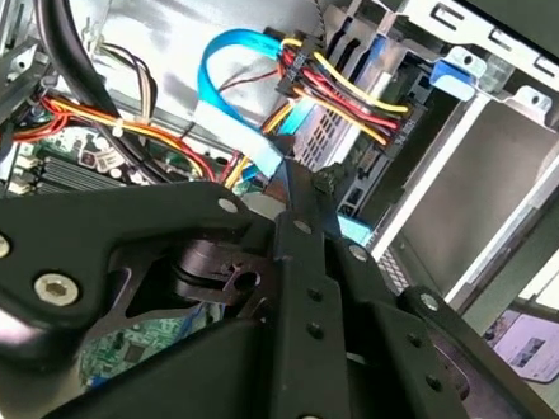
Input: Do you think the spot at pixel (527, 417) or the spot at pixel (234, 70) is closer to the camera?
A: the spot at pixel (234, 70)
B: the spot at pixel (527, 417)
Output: B
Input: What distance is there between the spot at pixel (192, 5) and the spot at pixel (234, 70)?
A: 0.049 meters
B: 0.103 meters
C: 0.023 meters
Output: A
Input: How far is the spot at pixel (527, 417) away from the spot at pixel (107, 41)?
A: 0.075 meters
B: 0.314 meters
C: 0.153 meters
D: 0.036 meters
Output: B
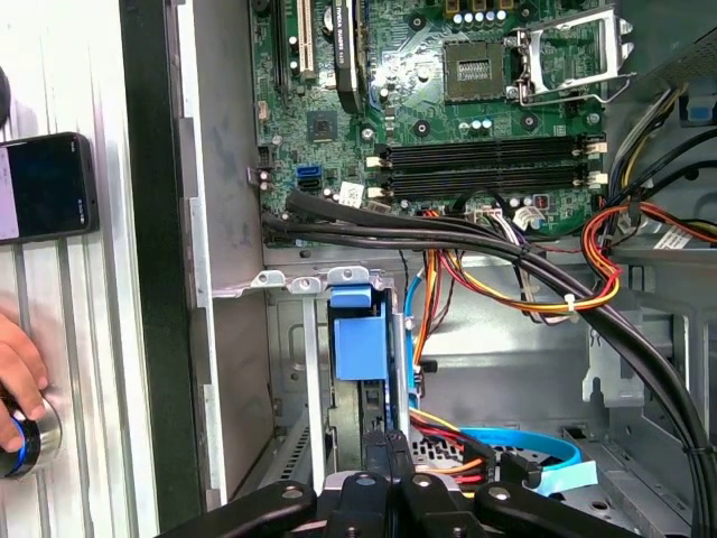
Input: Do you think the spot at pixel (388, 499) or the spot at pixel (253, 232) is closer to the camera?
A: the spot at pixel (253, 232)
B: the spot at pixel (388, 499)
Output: B
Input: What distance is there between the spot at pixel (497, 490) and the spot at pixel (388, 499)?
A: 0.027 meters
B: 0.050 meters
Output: A
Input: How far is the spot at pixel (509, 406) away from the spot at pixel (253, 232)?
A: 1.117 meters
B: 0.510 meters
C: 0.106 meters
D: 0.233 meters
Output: D
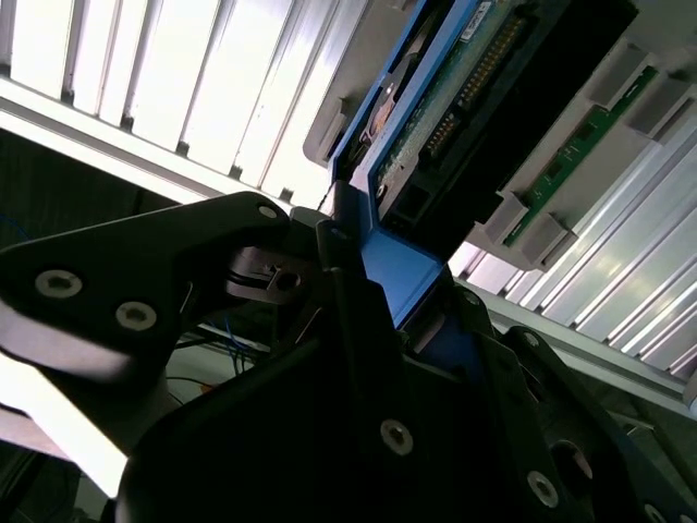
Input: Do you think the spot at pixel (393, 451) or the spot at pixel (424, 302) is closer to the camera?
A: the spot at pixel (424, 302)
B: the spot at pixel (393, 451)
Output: B
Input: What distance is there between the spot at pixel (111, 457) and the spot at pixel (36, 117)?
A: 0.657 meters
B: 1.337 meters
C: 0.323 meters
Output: C
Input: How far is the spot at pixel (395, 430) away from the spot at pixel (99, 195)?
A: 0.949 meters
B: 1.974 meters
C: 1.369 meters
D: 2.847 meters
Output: C
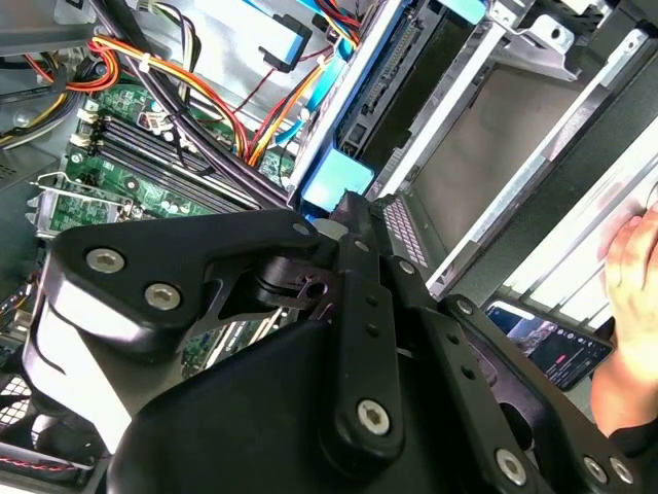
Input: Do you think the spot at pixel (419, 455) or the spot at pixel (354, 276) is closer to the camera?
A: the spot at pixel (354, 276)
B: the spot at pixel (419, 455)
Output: B
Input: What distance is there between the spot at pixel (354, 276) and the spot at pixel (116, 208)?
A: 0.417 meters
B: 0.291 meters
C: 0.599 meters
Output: B
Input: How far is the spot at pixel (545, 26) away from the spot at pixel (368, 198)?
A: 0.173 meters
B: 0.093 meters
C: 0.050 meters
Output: B
